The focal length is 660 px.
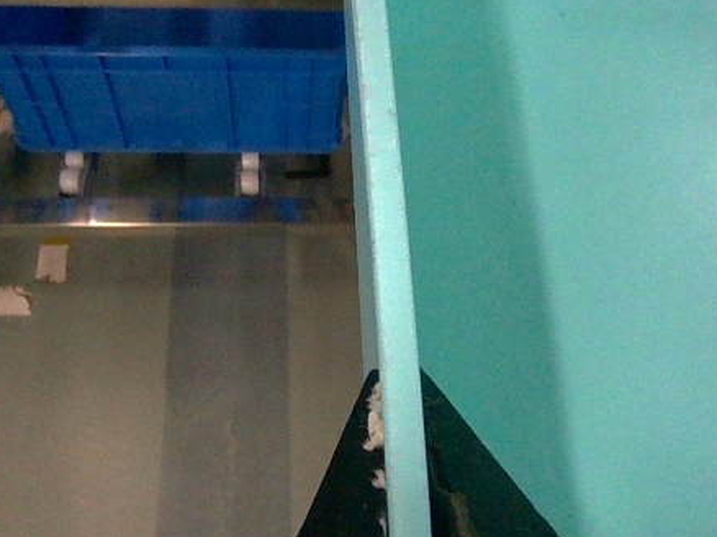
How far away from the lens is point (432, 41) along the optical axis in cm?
18.4

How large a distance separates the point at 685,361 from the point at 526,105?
0.08 metres

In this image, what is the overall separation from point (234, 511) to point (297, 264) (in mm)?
390

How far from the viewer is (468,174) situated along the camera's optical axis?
0.18m

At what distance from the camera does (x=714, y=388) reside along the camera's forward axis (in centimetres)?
17.0

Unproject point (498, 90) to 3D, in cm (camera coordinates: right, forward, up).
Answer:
(3.9, 18.3, 4.9)

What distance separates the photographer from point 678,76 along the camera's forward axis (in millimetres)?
188

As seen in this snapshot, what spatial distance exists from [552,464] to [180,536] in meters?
0.87

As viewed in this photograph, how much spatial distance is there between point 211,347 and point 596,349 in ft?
2.97

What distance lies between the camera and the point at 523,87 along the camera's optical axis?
18.4cm

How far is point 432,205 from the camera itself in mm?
174

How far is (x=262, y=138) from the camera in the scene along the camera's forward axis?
0.84 metres

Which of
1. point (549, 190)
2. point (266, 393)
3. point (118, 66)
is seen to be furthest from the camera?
point (266, 393)

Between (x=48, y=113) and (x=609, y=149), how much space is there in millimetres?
761

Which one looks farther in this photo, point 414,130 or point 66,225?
point 66,225

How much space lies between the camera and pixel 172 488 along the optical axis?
938 millimetres

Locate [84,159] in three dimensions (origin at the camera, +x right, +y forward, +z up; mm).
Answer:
(-363, 856, 145)

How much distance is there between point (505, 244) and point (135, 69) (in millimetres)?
657

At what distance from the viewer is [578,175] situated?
0.18 meters

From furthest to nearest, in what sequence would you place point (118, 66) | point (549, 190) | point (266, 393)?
point (266, 393)
point (118, 66)
point (549, 190)

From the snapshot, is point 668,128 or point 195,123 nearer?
point 668,128

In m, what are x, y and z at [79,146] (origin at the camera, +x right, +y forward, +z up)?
(-0.362, 0.836, 0.159)

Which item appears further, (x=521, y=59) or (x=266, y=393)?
(x=266, y=393)
